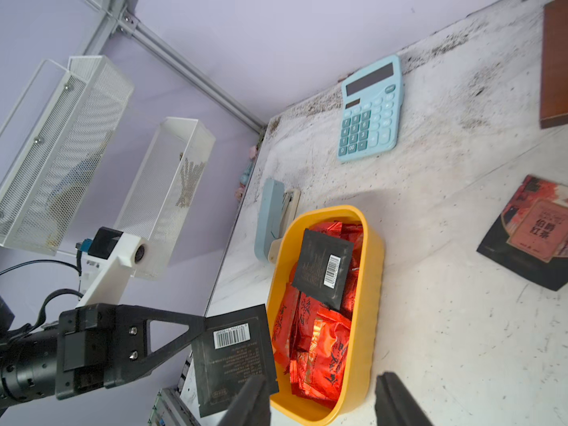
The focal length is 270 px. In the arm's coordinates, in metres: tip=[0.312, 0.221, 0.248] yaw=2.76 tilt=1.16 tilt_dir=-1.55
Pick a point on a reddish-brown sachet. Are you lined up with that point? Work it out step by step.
Reddish-brown sachet: at (552, 232)
Spot straight below the gripper: (491, 401)
Error right in the image ≈ 0.090 m
Error up in the image ≈ 0.125 m
Image right, in the arm's axes = (cos(yaw), sin(yaw)) = (cos(2.76), sin(2.76)) = (-0.928, 0.372)
Image up, in the arm's axes = (-sin(yaw), cos(yaw)) = (-0.372, -0.928)
Move = error right · image right + error up · image up = 0.090 · (-0.928, 0.372) + 0.125 · (-0.372, -0.928) = (-0.130, -0.083) m
Target = tip + move = (0.312, 0.221) + (-0.130, -0.083) = (0.182, 0.138) m
Length of the move = √((-0.130)² + (-0.083)²) = 0.154 m
Lined up (within 0.02 m)? 0.154 ≥ 0.02, so no
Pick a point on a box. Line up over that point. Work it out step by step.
Box: at (373, 291)
Spot straight below the gripper: (491, 401)
Error right in the image ≈ -0.090 m
Error up in the image ≈ 0.108 m
Image right, in the arm's axes = (cos(yaw), sin(yaw)) = (cos(2.76), sin(2.76)) = (-0.928, 0.372)
Image up, in the arm's axes = (-sin(yaw), cos(yaw)) = (-0.372, -0.928)
Move = error right · image right + error up · image up = -0.090 · (-0.928, 0.372) + 0.108 · (-0.372, -0.928) = (0.043, -0.134) m
Target = tip + move = (0.312, 0.221) + (0.043, -0.134) = (0.355, 0.087) m
Length of the move = √(0.043² + (-0.134)²) = 0.141 m
Lined up to begin with (within 0.02 m)? 0.141 ≥ 0.02, so no
